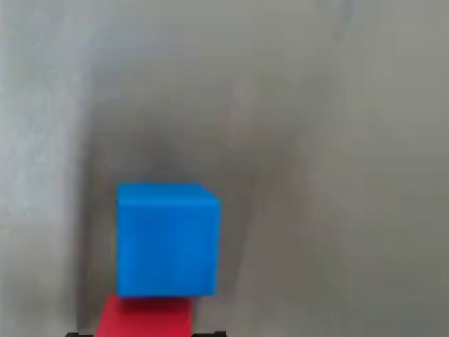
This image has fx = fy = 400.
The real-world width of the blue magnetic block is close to 3.4 centimetres.
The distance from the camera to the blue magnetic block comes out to 13.2 centimetres.
